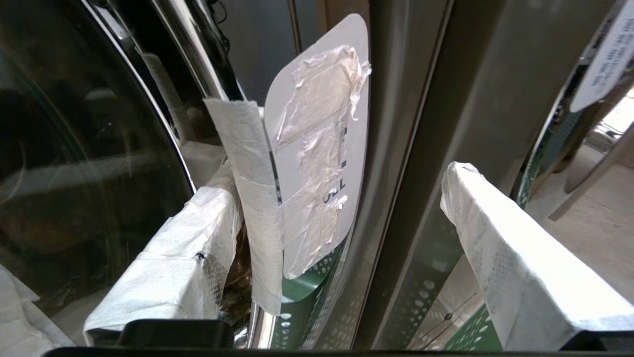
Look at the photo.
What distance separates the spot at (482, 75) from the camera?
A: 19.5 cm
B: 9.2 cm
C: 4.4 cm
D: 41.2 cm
A

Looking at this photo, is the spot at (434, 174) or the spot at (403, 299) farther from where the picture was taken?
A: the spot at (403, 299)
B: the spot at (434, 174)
A

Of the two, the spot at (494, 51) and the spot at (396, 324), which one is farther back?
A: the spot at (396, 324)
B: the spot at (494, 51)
A

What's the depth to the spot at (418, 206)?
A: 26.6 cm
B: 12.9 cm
A

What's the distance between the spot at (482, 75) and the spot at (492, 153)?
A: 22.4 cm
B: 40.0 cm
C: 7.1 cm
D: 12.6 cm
C

